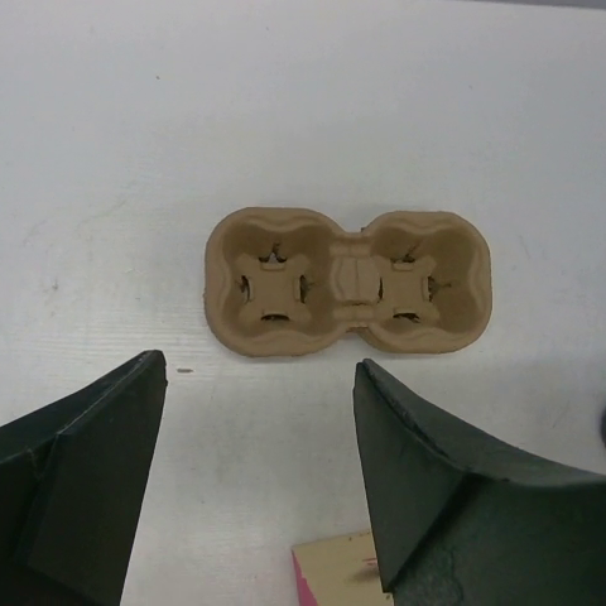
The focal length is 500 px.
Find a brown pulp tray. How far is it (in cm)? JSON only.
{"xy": [294, 283], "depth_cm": 39.5}
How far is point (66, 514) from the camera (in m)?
0.081
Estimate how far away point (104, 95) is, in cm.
42.9
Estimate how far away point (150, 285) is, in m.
0.411
